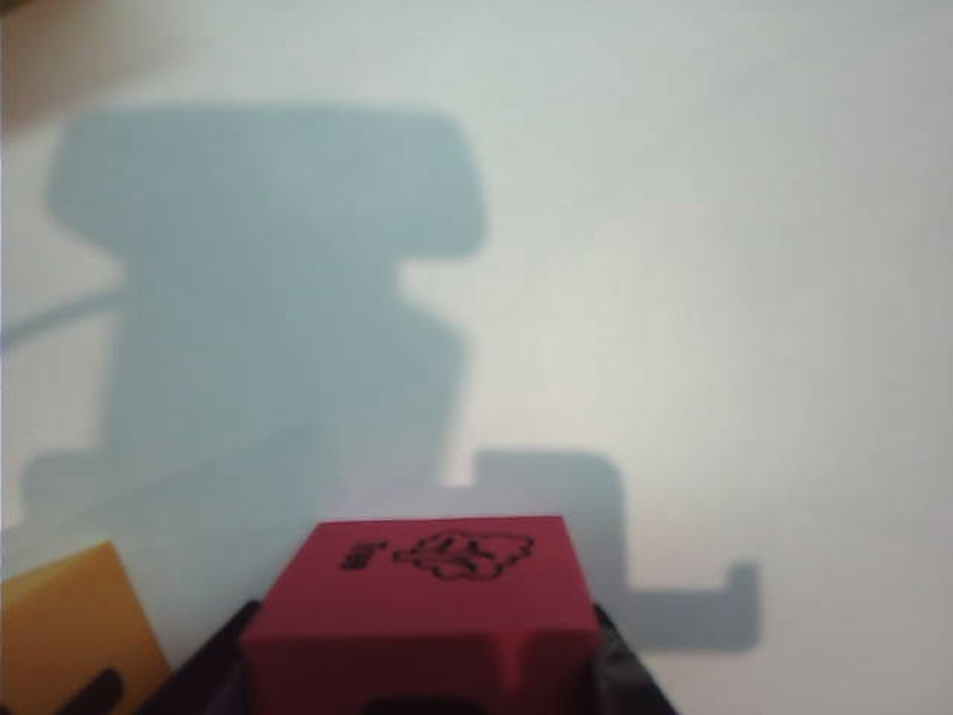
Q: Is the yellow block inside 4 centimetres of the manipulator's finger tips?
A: no
